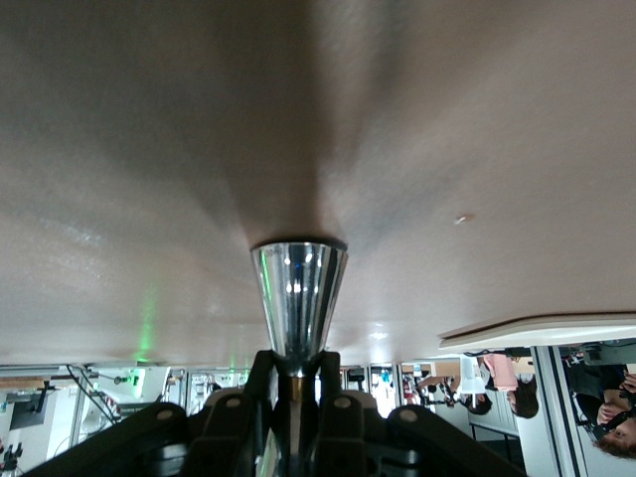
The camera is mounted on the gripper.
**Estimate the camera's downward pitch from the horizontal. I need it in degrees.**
20 deg.

